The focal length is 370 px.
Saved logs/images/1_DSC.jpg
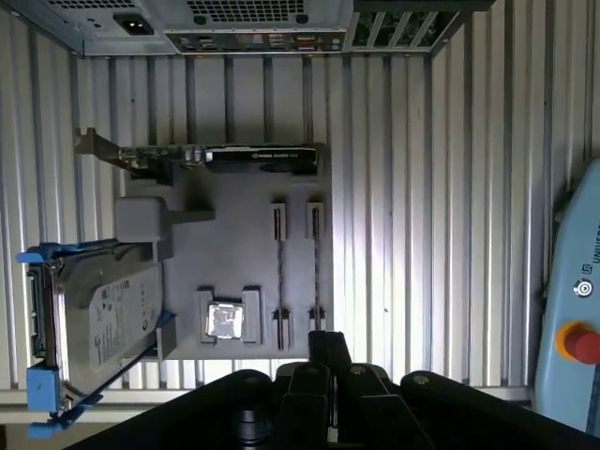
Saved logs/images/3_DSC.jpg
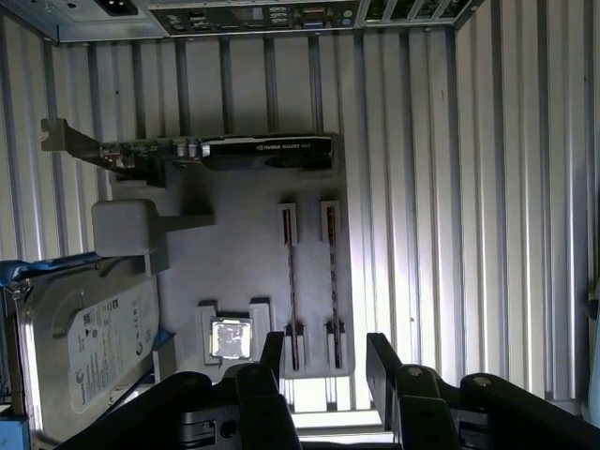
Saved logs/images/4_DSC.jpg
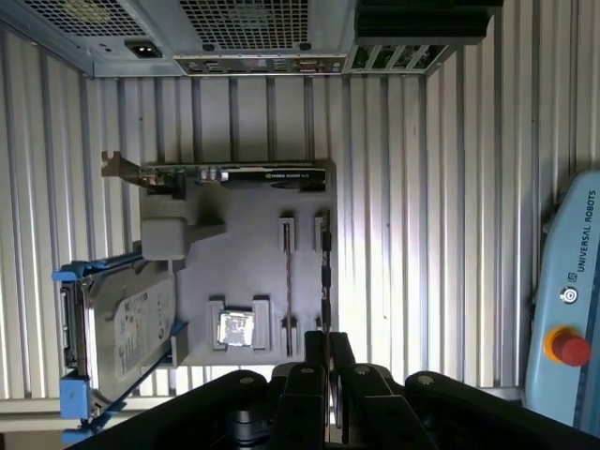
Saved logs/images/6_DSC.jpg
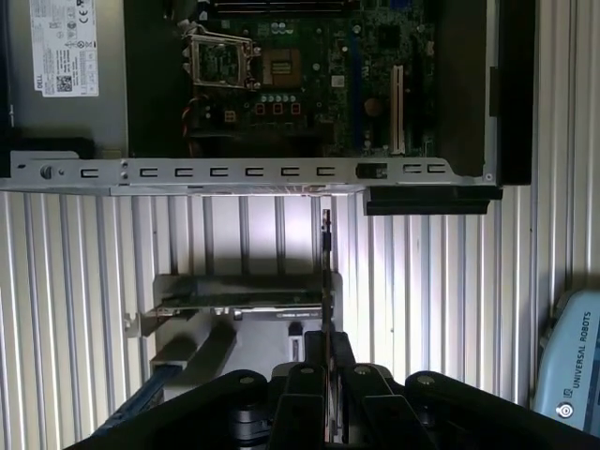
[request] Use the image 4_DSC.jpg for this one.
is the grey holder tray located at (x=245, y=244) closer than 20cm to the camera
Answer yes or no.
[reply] No.
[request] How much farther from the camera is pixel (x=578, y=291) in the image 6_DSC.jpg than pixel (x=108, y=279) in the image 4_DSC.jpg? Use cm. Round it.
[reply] 11cm.
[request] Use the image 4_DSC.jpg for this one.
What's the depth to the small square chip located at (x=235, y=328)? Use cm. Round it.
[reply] 38cm.
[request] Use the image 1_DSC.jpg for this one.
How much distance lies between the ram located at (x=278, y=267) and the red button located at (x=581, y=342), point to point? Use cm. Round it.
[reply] 28cm.
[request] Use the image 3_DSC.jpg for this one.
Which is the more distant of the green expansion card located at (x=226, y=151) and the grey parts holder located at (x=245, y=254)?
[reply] The grey parts holder.
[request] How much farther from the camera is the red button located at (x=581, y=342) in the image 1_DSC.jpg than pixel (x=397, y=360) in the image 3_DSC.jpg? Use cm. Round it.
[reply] 19cm.
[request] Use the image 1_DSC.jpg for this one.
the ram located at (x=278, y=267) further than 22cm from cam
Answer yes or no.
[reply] Yes.
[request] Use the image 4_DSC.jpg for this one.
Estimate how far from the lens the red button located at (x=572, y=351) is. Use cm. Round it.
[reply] 34cm.
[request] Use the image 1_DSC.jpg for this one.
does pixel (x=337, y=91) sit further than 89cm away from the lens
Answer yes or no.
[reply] No.
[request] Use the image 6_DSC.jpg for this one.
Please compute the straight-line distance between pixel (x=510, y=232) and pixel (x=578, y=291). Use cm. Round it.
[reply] 9cm.
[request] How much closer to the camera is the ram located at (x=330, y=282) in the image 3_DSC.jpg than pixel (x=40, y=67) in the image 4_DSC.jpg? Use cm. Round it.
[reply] 5cm.
